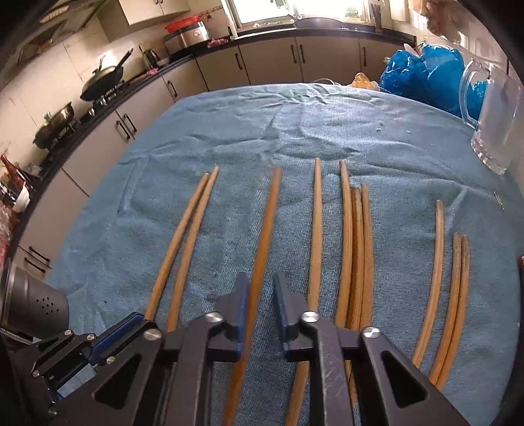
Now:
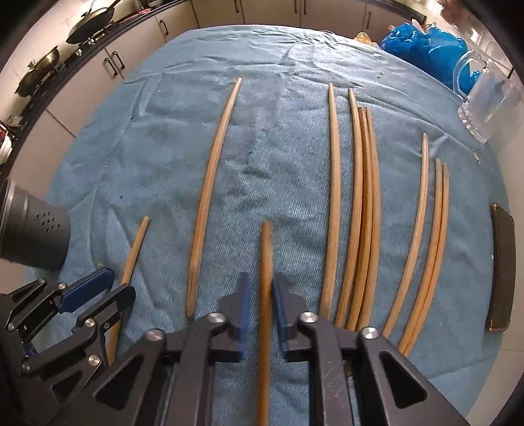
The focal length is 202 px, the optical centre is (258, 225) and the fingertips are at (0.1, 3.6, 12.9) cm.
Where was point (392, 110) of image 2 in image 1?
[397, 177]
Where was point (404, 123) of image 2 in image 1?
[412, 192]
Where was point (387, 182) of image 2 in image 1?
[384, 299]
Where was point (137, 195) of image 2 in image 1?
[117, 304]
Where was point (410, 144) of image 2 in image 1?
[420, 223]
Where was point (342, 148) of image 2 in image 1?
[325, 259]
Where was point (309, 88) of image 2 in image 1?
[293, 170]
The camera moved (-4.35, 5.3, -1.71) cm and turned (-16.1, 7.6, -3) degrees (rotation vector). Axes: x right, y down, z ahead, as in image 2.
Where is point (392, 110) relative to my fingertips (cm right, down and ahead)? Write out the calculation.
Match in image 1: (397, 177)
Lens distortion: too large to triangulate
Estimated depth ≈ 16.5 cm
Right of the camera ≈ 15.5 cm
Down from the camera ≈ -13.4 cm
From the fingertips = (right, down, depth) − fingertips = (15.5, -13.4, 16.5) − (0.1, 3.6, 12.9) = (15.4, -17.0, 3.6) cm
Between the fingers? no
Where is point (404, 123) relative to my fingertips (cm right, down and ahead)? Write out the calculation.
Match in image 1: (412, 192)
Lens distortion: too large to triangulate
Estimated depth ≈ 15.9 cm
Right of the camera ≈ 16.4 cm
Down from the camera ≈ -11.6 cm
From the fingertips = (right, down, depth) − fingertips = (16.4, -11.6, 15.9) − (0.1, 3.6, 12.9) = (16.3, -15.2, 3.0) cm
Between the fingers? no
